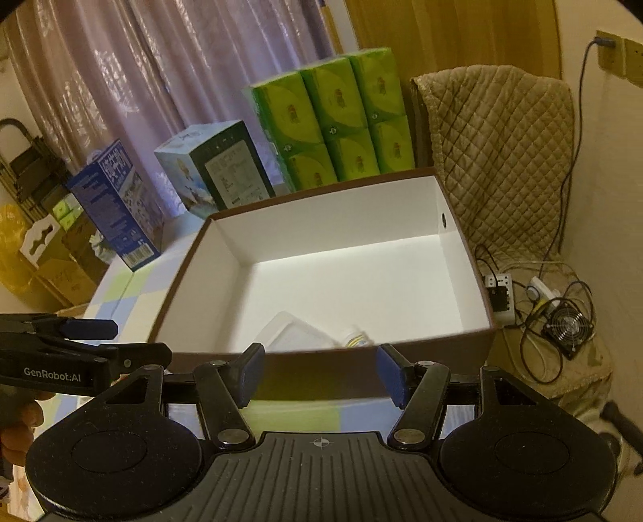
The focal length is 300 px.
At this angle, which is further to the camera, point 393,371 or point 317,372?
point 317,372

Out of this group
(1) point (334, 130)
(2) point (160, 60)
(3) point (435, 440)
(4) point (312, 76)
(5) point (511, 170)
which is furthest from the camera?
(2) point (160, 60)

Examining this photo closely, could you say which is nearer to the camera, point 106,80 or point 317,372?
point 317,372

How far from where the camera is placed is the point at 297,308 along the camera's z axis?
1.394 ft

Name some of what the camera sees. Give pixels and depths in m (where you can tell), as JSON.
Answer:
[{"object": "milk carton box", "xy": [217, 169], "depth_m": 0.510}, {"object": "small fan", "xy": [567, 325], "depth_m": 0.532}, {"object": "clear plastic tray", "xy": [299, 331]}, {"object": "small clear vial", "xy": [356, 338]}, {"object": "quilted chair", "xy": [498, 153], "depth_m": 0.552}, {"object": "blue carton", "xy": [117, 205], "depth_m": 0.529}]

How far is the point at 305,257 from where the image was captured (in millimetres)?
489

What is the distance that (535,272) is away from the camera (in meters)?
0.69

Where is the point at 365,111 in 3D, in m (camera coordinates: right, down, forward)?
(0.076, -0.289, 0.459)

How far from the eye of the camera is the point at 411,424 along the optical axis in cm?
6.2

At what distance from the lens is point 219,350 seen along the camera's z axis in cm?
41.1

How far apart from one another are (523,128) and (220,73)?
1.31 m

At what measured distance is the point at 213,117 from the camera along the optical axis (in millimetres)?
1314

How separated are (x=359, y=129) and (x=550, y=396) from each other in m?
0.67

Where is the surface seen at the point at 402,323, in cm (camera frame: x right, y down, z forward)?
(10.0, 5.5, 36.2)

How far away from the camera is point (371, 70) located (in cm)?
41.2

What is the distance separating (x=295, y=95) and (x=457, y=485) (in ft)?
1.64

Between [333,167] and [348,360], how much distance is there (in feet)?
1.26

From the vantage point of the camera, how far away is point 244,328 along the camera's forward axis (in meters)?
0.43
